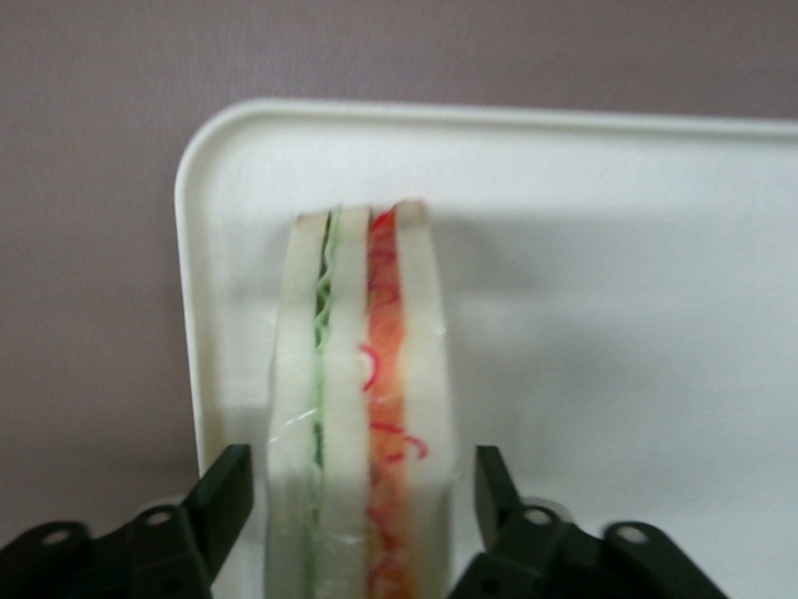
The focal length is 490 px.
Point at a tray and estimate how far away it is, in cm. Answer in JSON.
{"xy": [597, 250], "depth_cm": 18.2}
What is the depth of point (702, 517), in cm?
21.8
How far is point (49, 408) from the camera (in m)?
0.196
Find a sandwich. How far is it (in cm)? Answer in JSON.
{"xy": [360, 411], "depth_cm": 13.2}
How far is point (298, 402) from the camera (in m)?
0.133
